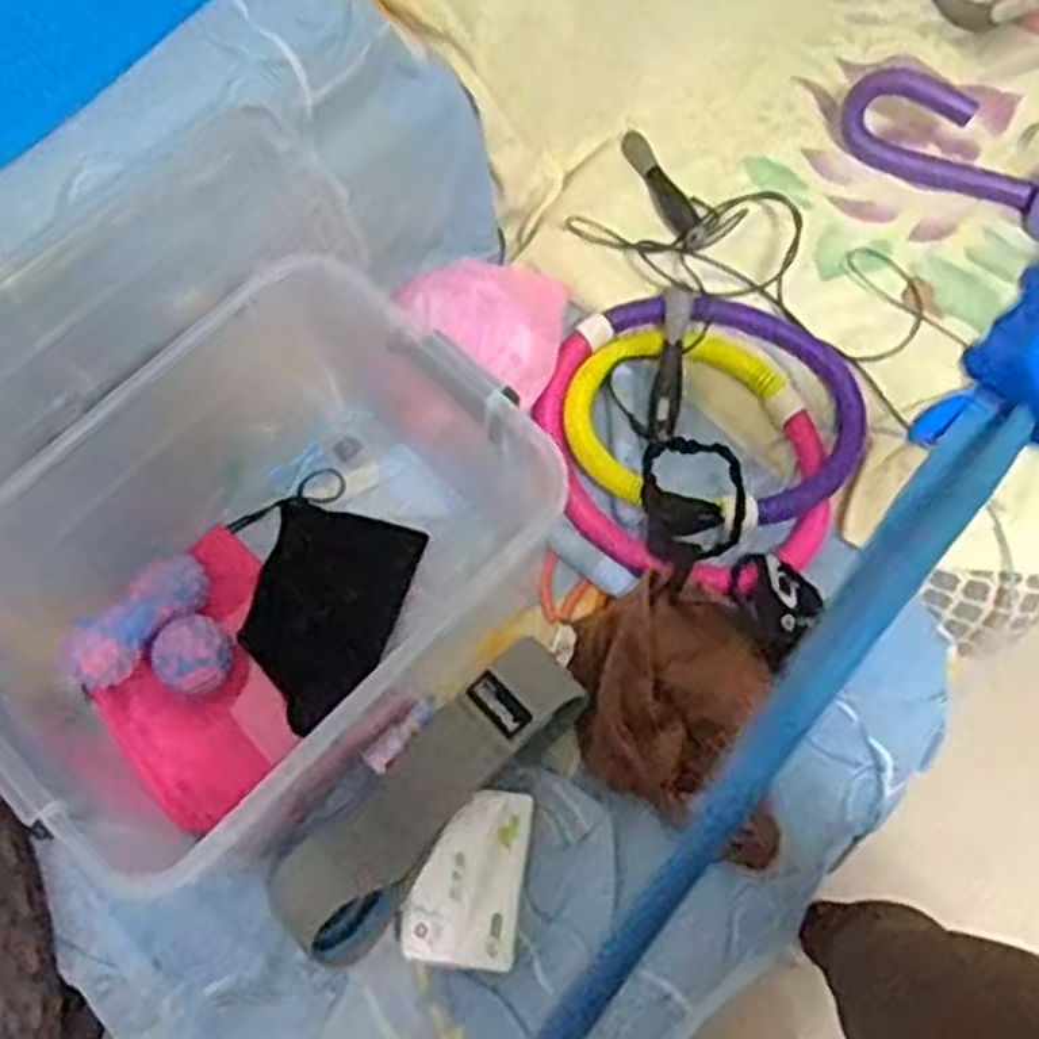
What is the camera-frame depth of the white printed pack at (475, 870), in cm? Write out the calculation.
Edge pixels: (481, 791), (456, 969)
True span across the line of sight ≈ 15.2 cm
Span in pixels = √((481 - 456)² + (969 - 791)²) = 180 px
Focal length ≈ 1070 px
Distance = focal length · true span / span in pixels = 1070 · 15.2 / 180 = 90.4 cm
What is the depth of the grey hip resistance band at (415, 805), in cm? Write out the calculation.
Edge pixels: (553, 653), (296, 938)
True span across the line of sight ≈ 32.9 cm
Span in pixels = √((553 - 296)² + (938 - 653)²) = 384 px
Distance = focal length · true span / span in pixels = 1070 · 32.9 / 384 = 91.7 cm
